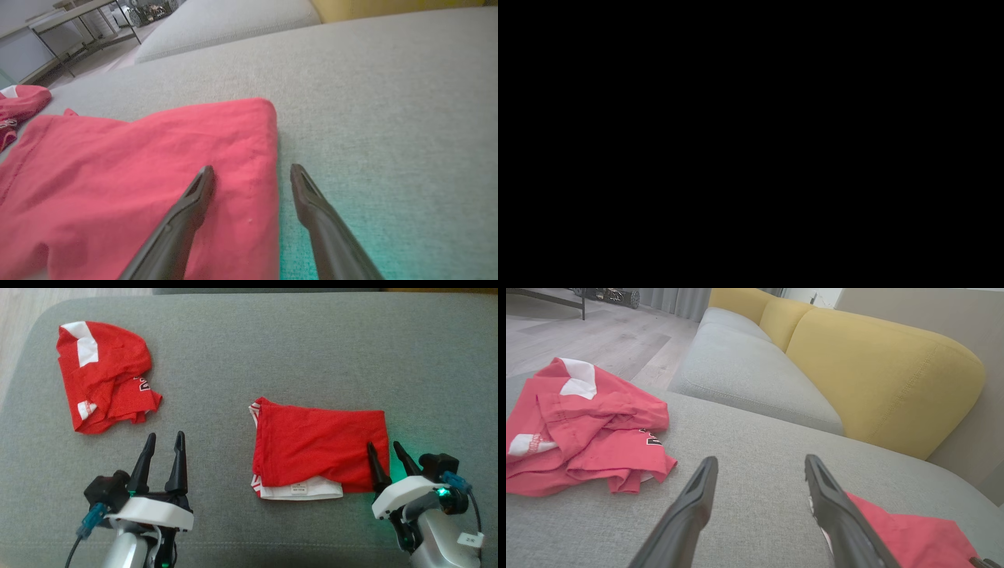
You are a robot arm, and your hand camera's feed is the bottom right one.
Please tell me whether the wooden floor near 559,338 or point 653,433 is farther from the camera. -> The wooden floor near 559,338 is the more distant one.
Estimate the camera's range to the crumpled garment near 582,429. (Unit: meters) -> Somewhere near 0.214 meters.
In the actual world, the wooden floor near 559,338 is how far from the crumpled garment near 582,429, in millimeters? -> roughly 1644 millimeters
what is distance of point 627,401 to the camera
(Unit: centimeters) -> Estimated at 27.3 centimeters.
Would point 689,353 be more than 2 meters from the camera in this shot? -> No.
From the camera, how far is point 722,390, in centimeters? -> About 61.0 centimeters.
